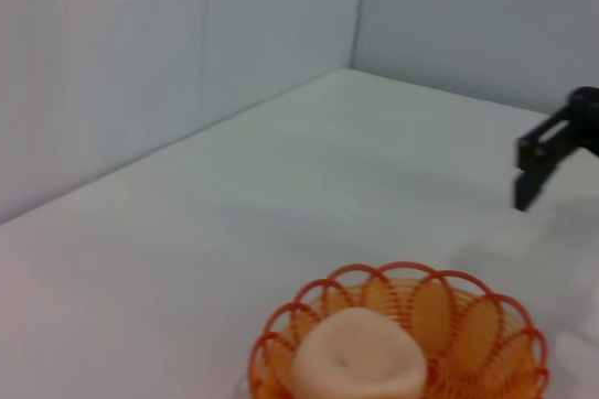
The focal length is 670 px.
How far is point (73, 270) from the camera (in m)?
0.46
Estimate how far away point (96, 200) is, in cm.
55.0
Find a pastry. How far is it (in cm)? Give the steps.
Pixel: (357, 358)
Edge pixels: (296, 354), (423, 354)
Apparent size = 423 − 296 = 127 px
True size ≈ 6.1 cm
Depth = focal length × true size ÷ apparent size = 670 × 6.1 ÷ 127 = 32.2 cm
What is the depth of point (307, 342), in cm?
31.8
